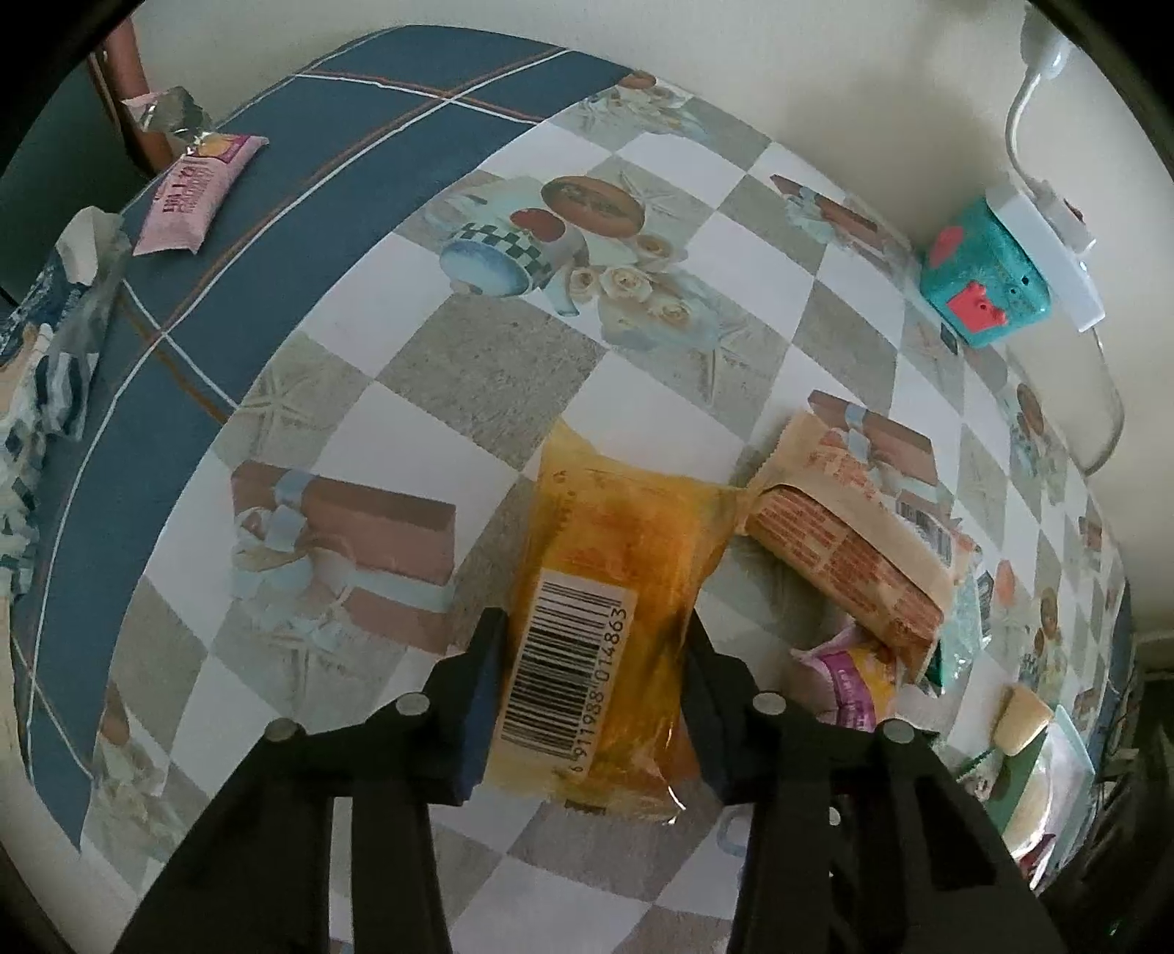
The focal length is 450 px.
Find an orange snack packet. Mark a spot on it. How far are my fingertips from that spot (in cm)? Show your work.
Where the fingertips would meet: pixel (584, 622), depth ≈ 13.1 cm
Orange snack packet: pixel (621, 544), depth ≈ 11.2 cm
Ahead = object depth - fingertip depth = 11.2 - 13.1 = -1.9 cm
Right of the fingertips ≈ 0.9 cm
Down from the fingertips ≈ -2.5 cm
Total distance = sqrt(ahead^2 + right^2 + down^2) = sqrt((-1.9)^2 + 0.9^2 + (-2.5)^2) = 3.3 cm
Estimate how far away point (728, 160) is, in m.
0.217
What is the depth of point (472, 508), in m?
0.149
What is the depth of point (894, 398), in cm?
19.8
